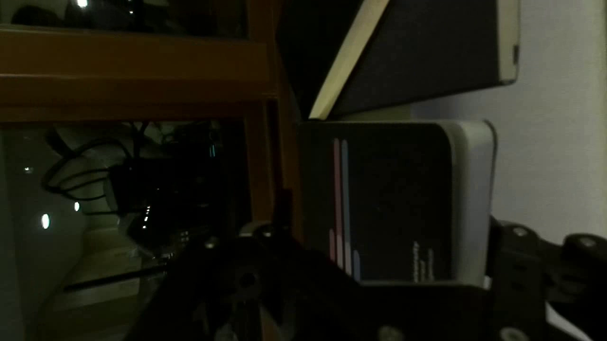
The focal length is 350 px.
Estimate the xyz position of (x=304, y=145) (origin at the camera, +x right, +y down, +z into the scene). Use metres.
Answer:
(-0.001, -0.019, 0.253)

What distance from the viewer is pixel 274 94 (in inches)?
12.58

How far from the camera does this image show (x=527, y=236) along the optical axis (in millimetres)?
119

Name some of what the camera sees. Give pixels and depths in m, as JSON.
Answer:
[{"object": "dark-covered book", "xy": [394, 199], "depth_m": 0.173}]

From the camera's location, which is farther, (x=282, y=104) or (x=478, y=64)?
(x=282, y=104)

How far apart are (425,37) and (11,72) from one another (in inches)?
9.14

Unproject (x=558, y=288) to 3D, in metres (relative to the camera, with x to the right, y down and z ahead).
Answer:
(0.083, 0.039, 0.115)

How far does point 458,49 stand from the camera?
0.142 m

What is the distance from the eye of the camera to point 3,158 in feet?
10.386

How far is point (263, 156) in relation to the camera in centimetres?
35.4

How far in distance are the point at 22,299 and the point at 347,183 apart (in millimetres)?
4235

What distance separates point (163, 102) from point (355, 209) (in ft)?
0.692

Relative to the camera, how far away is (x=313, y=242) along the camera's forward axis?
0.259 meters

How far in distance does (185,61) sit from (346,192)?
0.144 m

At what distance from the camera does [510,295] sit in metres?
0.082

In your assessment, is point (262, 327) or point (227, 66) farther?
point (262, 327)

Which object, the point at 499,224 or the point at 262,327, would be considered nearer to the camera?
the point at 499,224

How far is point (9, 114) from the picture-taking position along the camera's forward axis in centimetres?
27.9
